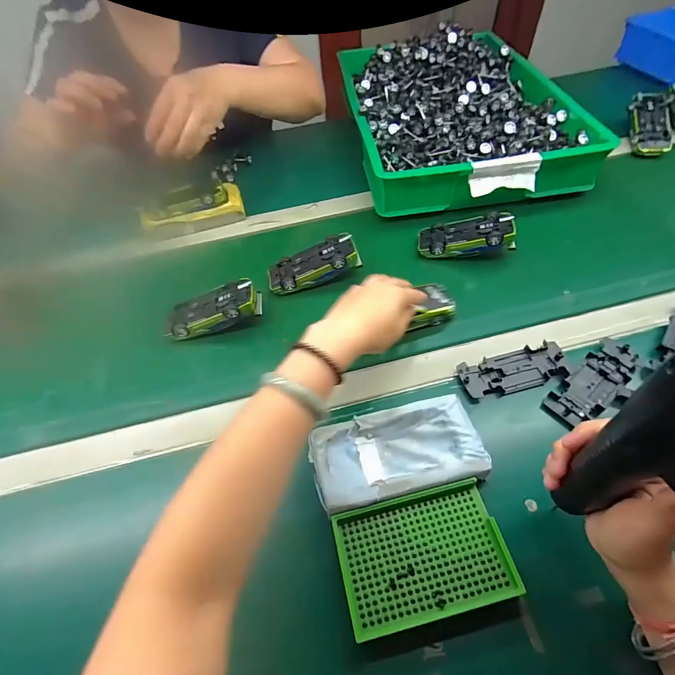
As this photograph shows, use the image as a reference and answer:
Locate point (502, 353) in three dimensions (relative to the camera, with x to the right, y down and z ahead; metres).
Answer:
(0.195, 0.019, 0.437)

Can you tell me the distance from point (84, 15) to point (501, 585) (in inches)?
39.95

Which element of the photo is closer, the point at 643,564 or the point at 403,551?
the point at 643,564

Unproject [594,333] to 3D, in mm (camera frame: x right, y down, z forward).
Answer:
(302, -4, 434)

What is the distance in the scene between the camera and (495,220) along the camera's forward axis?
1.725 ft

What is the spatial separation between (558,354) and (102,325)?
59.8 cm

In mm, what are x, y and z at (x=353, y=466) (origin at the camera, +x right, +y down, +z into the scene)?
(16, 123, 354)

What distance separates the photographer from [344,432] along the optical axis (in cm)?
36.9

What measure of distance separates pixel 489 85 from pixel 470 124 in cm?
11.3

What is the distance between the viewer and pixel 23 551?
601 millimetres

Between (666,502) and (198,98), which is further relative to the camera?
(198,98)

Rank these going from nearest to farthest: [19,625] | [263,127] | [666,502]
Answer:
[666,502] → [19,625] → [263,127]

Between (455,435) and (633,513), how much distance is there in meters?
0.150

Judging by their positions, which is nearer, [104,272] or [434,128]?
[104,272]

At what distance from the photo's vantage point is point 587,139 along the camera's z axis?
57.9 cm

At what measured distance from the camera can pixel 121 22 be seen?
64.7 centimetres

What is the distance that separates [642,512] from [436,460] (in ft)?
0.521

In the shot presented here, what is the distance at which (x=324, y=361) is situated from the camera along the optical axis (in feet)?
1.011

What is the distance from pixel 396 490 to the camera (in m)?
0.333

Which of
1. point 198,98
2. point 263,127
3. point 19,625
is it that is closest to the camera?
point 198,98

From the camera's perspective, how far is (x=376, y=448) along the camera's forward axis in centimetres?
37.2

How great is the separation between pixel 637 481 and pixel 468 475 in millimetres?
132

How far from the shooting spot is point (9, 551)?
0.583 meters
